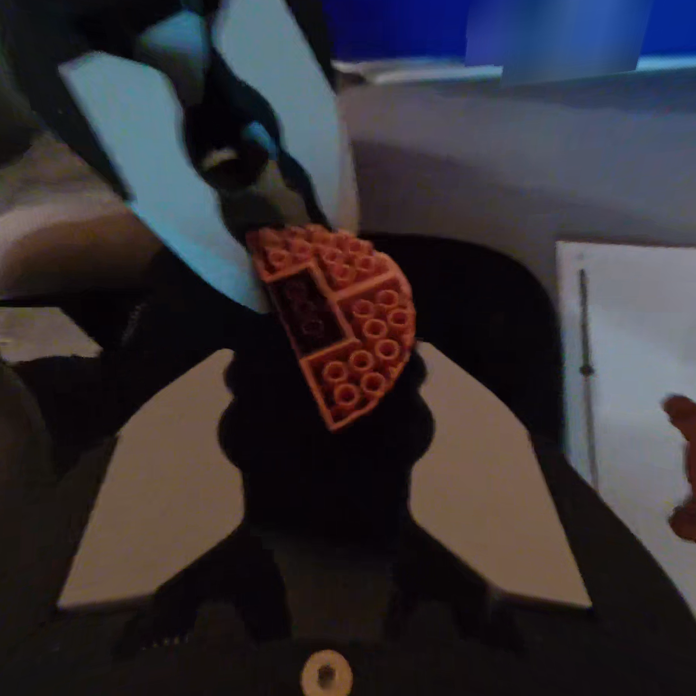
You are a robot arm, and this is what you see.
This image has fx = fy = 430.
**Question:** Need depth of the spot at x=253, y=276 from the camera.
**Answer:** The camera is separated from the spot at x=253, y=276 by 14.7 cm.

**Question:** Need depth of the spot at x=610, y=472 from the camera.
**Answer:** The camera is separated from the spot at x=610, y=472 by 14.6 cm.

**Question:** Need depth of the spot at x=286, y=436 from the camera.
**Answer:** The camera is separated from the spot at x=286, y=436 by 15.1 cm.

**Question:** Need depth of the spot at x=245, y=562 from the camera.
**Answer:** The camera is separated from the spot at x=245, y=562 by 6.9 cm.

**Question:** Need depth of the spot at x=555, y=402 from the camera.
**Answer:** The camera is separated from the spot at x=555, y=402 by 15.0 cm.

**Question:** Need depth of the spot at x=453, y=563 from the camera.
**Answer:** The camera is separated from the spot at x=453, y=563 by 6.4 cm.

